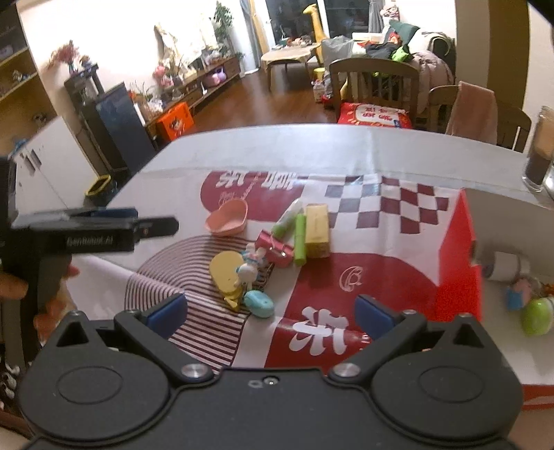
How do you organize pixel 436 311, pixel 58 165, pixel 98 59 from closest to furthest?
pixel 436 311 → pixel 58 165 → pixel 98 59

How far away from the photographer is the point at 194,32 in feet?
9.05

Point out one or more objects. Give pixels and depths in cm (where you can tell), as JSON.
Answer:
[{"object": "green tube", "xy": [300, 242], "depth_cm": 34.1}, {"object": "open red box", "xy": [461, 256], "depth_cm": 20.1}, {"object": "yellow box", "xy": [317, 230], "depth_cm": 32.8}, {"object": "green ball", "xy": [537, 317]}, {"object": "pink heart-shaped bowl", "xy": [229, 218], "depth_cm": 41.5}]

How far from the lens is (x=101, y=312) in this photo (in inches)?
13.70

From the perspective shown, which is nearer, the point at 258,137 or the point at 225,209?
the point at 225,209

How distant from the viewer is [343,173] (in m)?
0.44

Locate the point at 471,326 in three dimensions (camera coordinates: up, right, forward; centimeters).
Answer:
(-3.1, 6.9, 6.5)

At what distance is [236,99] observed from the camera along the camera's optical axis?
3109mm

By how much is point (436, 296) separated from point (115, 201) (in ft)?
2.26

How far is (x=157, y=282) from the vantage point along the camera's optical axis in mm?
362

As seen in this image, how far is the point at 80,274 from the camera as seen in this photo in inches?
16.38

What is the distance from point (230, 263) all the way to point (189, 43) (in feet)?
12.62

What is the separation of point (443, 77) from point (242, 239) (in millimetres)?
1816

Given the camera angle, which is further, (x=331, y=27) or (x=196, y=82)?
(x=331, y=27)

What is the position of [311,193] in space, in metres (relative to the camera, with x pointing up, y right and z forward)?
(0.072, 0.065, 0.424)

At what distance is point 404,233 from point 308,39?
421.5 cm

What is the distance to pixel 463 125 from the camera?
68.4 cm

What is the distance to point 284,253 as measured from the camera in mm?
325
